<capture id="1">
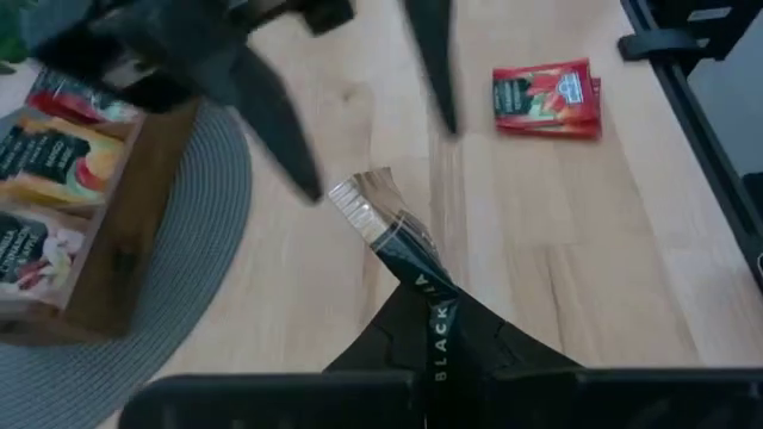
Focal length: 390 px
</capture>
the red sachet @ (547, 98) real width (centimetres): 7.2
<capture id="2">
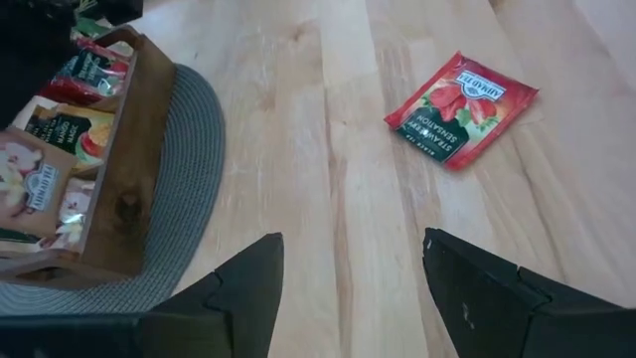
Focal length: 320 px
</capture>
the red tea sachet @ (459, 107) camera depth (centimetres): 21.5
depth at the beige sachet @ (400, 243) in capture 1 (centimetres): 8.1
